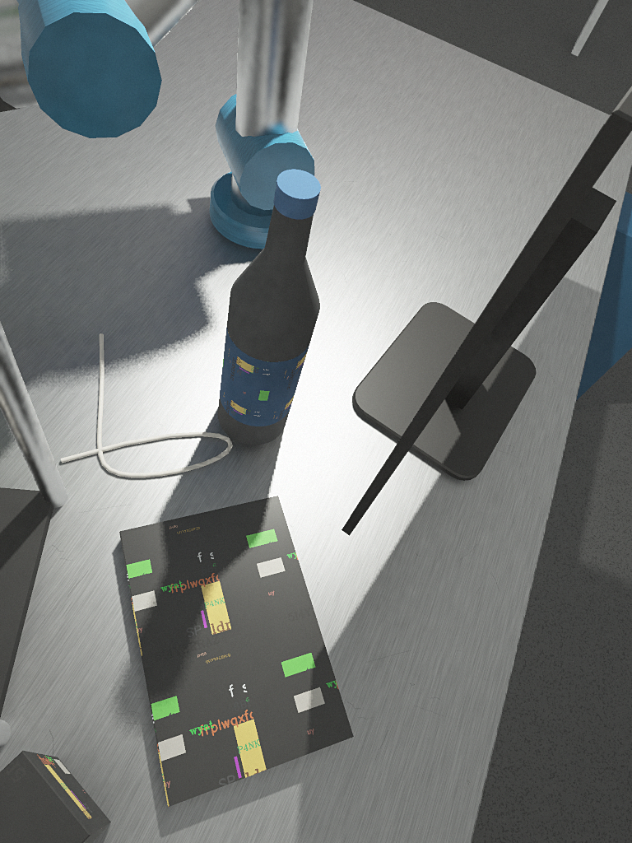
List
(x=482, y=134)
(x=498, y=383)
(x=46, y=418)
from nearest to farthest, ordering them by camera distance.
(x=46, y=418), (x=498, y=383), (x=482, y=134)

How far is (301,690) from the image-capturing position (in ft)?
1.647

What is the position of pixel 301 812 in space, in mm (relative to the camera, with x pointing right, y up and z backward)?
(-11, -312, -474)

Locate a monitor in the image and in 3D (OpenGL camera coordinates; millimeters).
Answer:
(443, 330), at (164, 117, -761)

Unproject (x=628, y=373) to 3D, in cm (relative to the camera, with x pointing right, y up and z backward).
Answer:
(97.0, 15.0, -184.4)

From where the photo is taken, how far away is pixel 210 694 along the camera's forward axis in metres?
0.487

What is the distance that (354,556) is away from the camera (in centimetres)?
59.2

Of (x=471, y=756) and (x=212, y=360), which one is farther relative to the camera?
(x=212, y=360)

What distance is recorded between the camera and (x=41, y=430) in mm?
458

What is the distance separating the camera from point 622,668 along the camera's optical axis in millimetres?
1352

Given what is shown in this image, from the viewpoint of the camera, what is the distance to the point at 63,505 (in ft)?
1.843

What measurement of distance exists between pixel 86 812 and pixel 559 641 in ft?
4.006

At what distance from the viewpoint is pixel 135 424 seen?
619 millimetres

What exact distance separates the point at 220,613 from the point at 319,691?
107 millimetres

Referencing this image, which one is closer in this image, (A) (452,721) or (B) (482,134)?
(A) (452,721)

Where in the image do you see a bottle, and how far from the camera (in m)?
[271,319], 0.469 m

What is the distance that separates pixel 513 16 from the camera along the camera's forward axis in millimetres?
2996

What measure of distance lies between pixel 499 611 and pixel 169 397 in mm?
407

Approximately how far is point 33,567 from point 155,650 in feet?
0.426
